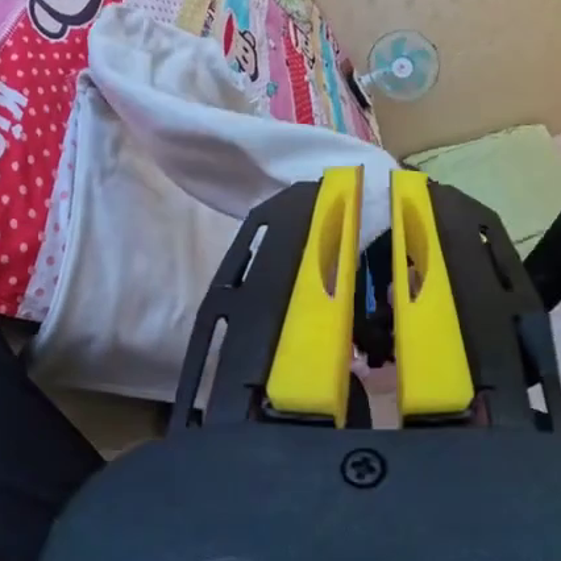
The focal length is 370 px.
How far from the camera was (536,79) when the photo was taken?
178.7 centimetres

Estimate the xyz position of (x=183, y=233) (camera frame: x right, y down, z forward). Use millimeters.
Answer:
(-125, -55, 479)

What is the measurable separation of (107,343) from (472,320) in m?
0.392

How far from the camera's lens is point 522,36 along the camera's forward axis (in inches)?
59.25

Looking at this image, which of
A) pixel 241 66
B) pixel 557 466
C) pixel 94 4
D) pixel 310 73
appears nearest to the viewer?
pixel 557 466

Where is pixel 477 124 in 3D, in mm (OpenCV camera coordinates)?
(1374, -1071, 2202)

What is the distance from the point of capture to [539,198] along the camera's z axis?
2008 mm

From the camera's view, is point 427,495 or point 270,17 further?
point 270,17

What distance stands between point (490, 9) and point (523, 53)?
445 mm

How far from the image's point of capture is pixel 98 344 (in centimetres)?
38.2

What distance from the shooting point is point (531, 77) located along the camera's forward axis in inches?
69.93

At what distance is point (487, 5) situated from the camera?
1.364 m

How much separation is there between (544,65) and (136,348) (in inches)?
103.23

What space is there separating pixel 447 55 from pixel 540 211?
119.8 cm

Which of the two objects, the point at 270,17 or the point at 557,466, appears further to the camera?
the point at 270,17

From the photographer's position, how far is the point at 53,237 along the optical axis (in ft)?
1.093

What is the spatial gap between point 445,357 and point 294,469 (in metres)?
0.036

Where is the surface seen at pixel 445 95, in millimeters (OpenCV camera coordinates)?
(1020, -1150, 1977)

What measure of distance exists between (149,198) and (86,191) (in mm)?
89

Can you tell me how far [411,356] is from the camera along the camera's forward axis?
0.073 m

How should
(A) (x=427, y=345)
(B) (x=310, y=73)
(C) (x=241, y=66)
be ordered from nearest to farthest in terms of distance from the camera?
(A) (x=427, y=345), (C) (x=241, y=66), (B) (x=310, y=73)

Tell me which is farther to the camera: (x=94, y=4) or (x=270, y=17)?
(x=270, y=17)

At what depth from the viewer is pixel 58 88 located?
0.348 metres
